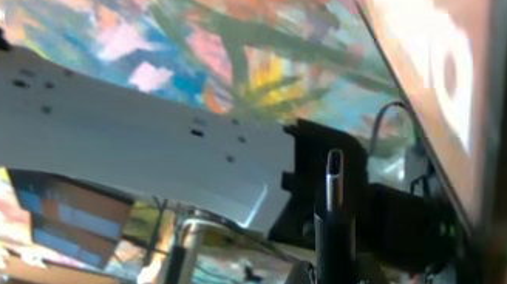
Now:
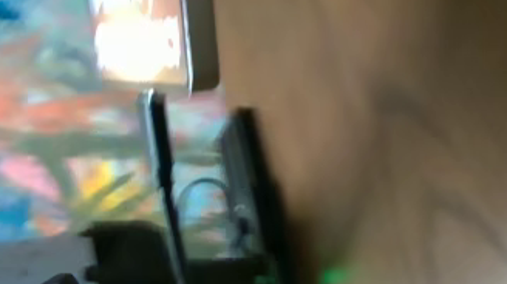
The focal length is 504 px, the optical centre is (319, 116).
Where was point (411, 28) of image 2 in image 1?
out of view
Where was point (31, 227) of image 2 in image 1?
[200, 100]
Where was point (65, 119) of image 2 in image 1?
[255, 9]
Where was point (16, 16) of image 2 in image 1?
out of view
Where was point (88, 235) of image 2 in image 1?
[291, 133]
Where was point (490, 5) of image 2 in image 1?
out of view
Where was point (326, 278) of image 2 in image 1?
out of view
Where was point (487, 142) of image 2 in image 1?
out of view
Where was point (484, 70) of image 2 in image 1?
out of view
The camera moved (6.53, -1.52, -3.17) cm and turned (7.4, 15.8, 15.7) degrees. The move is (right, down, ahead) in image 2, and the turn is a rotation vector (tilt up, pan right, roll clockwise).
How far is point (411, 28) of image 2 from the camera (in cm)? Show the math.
Match in image 1: out of view, so can't triangulate
Depth by eye: about 35.8 cm
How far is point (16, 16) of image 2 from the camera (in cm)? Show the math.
Match in image 1: out of view, so can't triangulate
Depth by eye: about 79.1 cm
